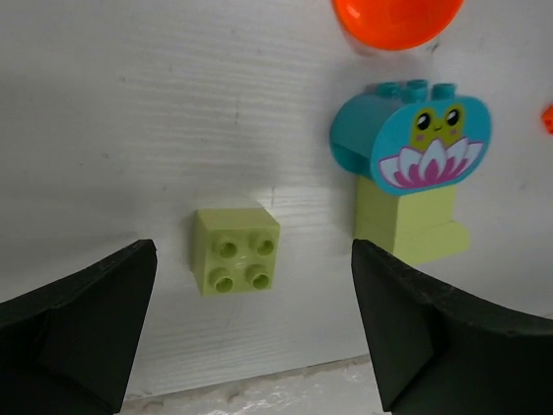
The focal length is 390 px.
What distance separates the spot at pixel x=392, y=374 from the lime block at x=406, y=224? around 82 mm
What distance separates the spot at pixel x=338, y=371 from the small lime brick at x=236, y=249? around 132 mm
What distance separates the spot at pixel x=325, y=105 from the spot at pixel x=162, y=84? around 70 mm
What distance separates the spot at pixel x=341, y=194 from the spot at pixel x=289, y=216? around 29 mm
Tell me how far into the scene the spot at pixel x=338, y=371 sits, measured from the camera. around 239 mm
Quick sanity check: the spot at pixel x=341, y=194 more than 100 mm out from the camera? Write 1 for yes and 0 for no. 1
